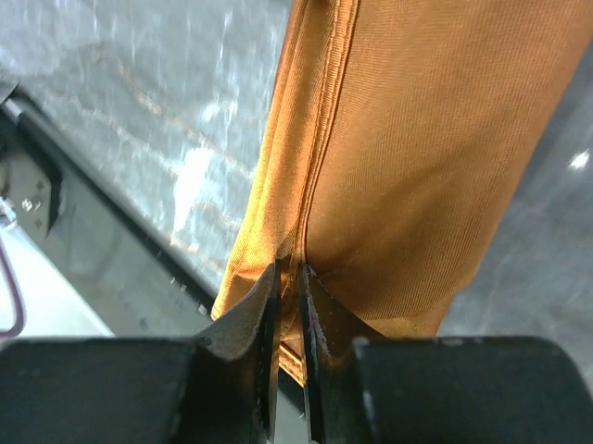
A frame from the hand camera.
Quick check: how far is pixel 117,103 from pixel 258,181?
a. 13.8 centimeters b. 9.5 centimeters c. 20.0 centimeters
b

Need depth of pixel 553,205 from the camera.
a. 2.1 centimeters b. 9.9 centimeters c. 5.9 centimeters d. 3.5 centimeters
b

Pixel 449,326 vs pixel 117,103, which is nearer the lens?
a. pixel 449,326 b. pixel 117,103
a

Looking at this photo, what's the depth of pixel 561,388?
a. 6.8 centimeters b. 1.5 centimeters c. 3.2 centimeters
c

